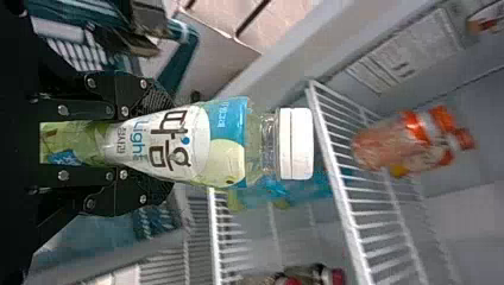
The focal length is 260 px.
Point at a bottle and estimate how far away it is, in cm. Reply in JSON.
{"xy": [210, 144], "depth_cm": 12.6}
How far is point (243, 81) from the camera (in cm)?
43.9
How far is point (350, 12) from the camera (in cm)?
31.7
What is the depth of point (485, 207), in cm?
47.0
